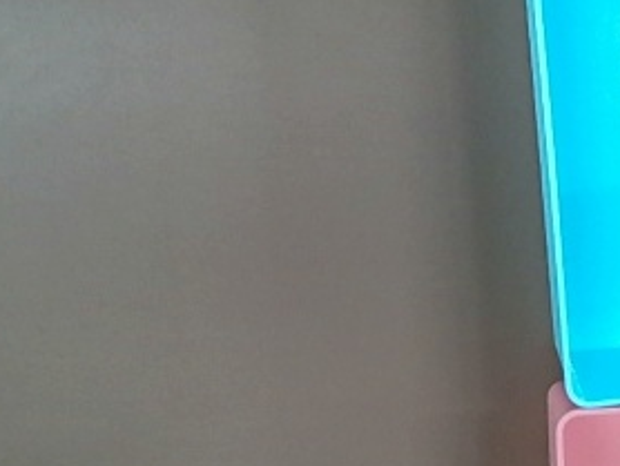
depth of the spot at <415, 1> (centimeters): 60.5
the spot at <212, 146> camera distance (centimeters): 63.3
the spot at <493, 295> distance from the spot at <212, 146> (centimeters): 23.0
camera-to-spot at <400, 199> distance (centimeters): 62.0
